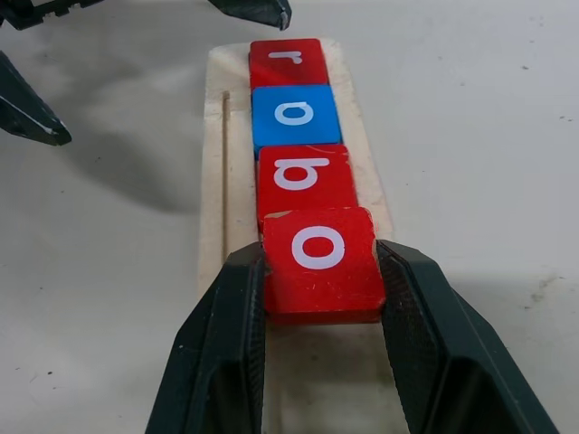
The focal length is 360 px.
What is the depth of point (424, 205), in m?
0.124
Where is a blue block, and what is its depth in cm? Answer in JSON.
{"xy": [292, 115], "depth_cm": 13.2}
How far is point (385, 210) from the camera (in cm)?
11.7
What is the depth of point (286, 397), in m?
0.092
